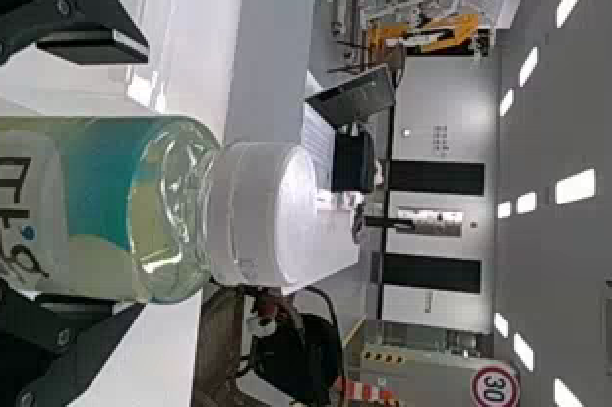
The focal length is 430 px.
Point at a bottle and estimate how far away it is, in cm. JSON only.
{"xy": [109, 193], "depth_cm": 11.2}
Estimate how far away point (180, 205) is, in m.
0.122
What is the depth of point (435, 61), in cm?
727.2
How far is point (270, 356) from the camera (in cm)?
165.1
